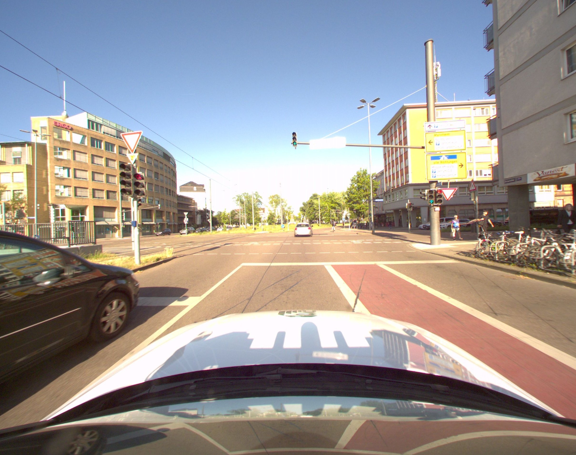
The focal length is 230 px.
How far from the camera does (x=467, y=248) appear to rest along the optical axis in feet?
34.8

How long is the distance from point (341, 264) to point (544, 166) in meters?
11.4

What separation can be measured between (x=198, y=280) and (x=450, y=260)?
342 inches

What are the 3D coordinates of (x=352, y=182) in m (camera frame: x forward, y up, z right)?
(65.19, 12.57, 18.50)

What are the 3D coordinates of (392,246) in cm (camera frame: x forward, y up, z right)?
(1285, -108, 585)

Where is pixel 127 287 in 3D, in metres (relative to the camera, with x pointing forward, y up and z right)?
(3.69, -0.92, -2.49)

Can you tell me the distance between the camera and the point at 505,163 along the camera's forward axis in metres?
12.6

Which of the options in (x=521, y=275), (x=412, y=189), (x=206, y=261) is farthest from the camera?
(x=412, y=189)

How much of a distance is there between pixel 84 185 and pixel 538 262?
63426 mm

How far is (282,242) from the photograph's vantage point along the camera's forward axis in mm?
16894

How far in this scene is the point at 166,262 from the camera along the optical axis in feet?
30.9

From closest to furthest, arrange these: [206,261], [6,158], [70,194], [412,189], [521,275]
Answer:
1. [521,275]
2. [206,261]
3. [412,189]
4. [70,194]
5. [6,158]

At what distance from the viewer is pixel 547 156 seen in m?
10.4

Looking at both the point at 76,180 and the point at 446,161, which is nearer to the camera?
the point at 446,161

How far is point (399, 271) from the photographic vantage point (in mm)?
6865

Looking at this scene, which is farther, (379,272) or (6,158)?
(6,158)

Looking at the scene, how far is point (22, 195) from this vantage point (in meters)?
45.3

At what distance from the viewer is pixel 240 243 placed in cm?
1729

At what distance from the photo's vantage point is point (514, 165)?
1211 centimetres

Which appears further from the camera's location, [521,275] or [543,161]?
[543,161]

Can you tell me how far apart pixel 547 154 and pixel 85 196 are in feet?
231

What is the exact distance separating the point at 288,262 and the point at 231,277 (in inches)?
112

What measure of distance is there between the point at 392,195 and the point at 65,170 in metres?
65.5
